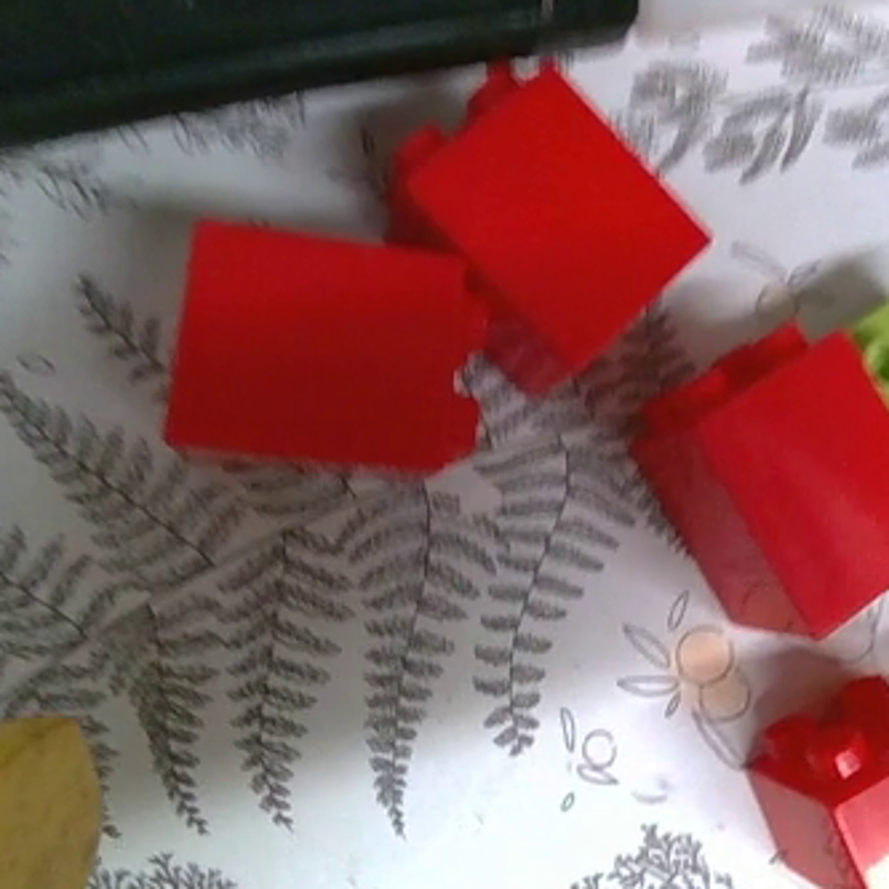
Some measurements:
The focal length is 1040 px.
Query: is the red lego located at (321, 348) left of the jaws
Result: Yes.
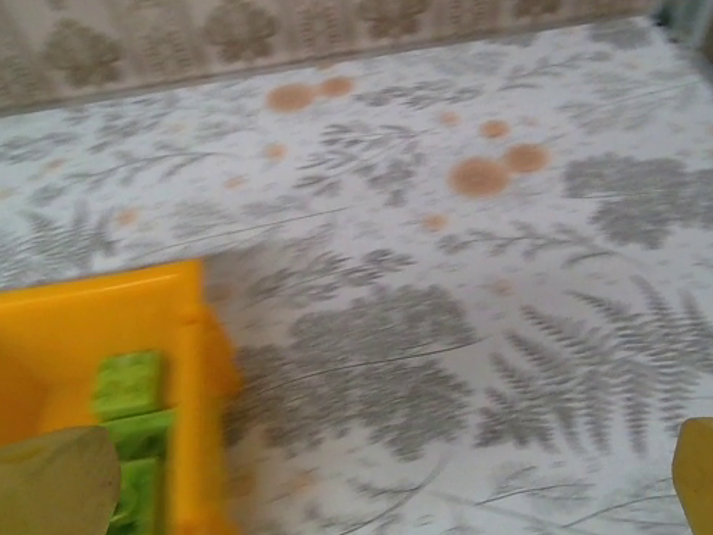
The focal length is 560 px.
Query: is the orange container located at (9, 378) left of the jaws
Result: Yes.
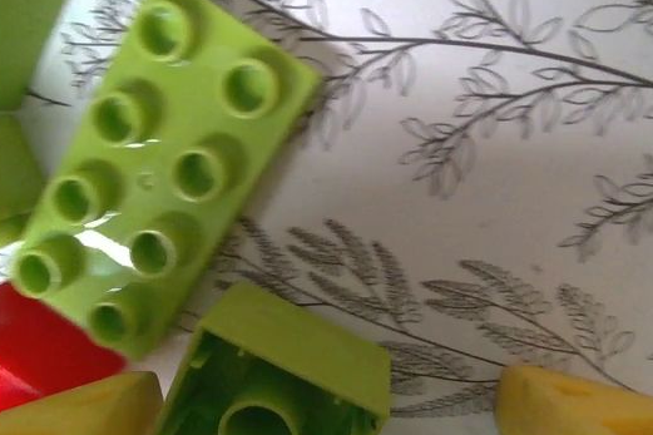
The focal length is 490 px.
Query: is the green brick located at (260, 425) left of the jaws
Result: Yes.
